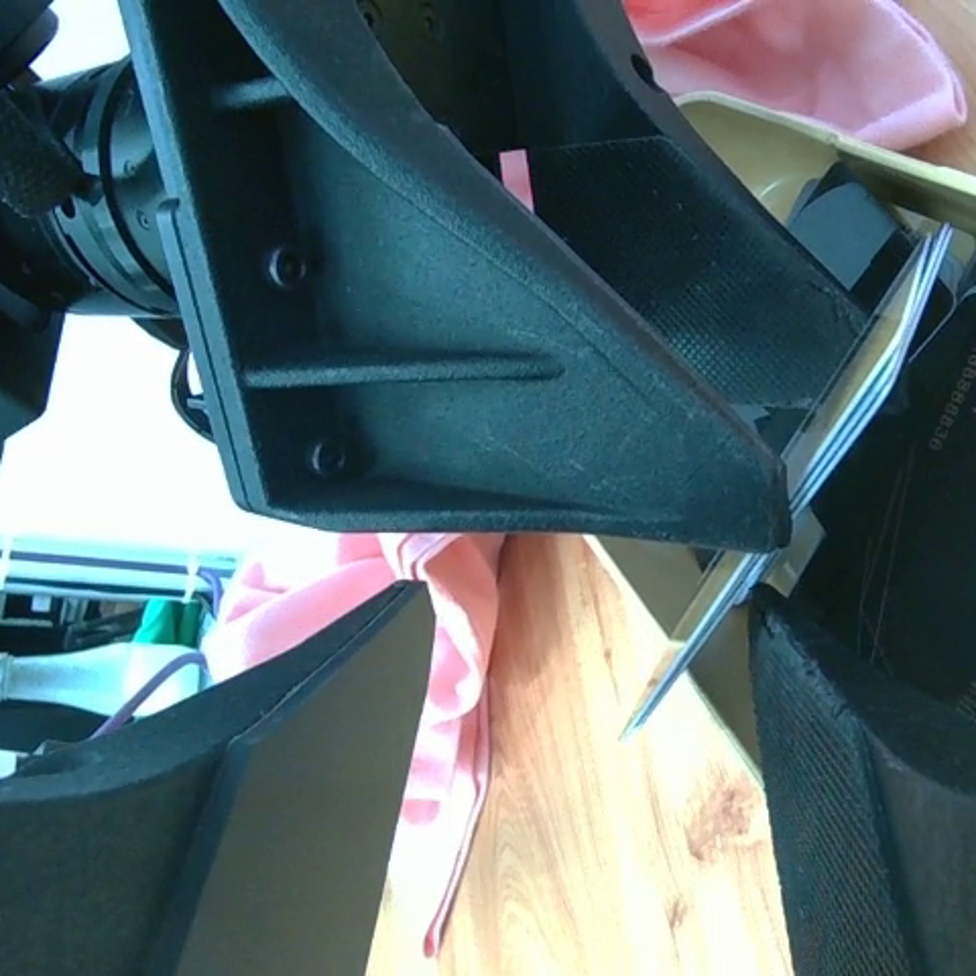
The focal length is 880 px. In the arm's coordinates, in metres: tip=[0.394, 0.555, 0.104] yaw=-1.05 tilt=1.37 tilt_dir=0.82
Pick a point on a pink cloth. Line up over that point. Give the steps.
Pink cloth: at (303, 584)
Where the gripper would land: (863, 641)
Error right in the picture ~ -0.216 m
Error up in the picture ~ 0.046 m
Picture right, in the arm's axes = (cos(yaw), sin(yaw)) = (cos(-1.05), sin(-1.05)) = (0.498, -0.867)
Picture up, in the arm's axes = (-sin(yaw), cos(yaw)) = (0.867, 0.498)
Move = error right * picture right + error up * picture up = -0.216 * (0.498, -0.867) + 0.046 * (0.867, 0.498) = (-0.068, 0.210) m
New position = tip + move = (0.394, 0.555) + (-0.068, 0.210) = (0.326, 0.765) m
Distance to move = sqrt((-0.068)**2 + 0.210**2) = 0.221 m
Lined up before moving (within 0.02 m)? 0.221 >= 0.02, so no
